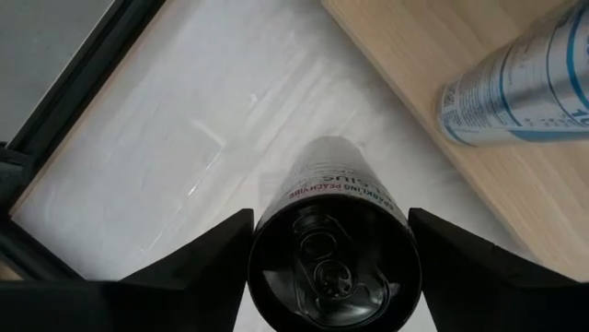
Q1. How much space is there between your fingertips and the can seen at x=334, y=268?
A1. Approximately 21 millimeters.

